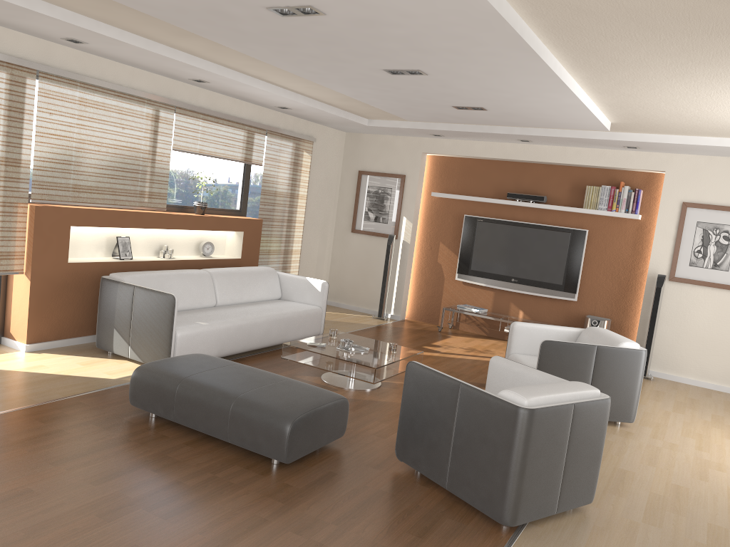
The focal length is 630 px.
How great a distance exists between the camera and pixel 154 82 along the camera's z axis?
19.7 feet

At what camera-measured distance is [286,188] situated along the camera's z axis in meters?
8.03

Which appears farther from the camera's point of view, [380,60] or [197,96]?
[197,96]

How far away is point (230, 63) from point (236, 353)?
8.35 ft

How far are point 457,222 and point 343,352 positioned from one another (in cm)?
386

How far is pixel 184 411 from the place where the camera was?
384 centimetres

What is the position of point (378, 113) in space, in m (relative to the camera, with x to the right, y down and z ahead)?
(0.15, -1.86, 7.36)

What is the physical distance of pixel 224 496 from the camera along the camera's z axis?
126 inches

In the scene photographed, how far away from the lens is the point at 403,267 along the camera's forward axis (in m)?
8.69

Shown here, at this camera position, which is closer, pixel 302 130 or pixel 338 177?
pixel 302 130

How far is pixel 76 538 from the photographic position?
267 centimetres

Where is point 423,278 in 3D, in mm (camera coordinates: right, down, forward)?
(821, 75, 8821)

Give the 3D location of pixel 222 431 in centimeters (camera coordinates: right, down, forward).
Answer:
(-83, 92, 370)

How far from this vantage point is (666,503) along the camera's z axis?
12.3ft

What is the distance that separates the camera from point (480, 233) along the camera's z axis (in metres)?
8.31

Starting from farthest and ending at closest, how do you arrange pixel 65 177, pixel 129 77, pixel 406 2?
pixel 129 77
pixel 65 177
pixel 406 2

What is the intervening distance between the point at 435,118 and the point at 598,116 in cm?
175

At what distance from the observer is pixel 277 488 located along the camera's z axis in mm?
3338

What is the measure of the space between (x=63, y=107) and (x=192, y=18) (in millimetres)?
2037

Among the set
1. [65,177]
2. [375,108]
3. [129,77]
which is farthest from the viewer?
[375,108]

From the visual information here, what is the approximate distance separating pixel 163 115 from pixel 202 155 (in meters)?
0.65

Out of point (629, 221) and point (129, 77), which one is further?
point (629, 221)

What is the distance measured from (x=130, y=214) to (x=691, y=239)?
5.88 metres
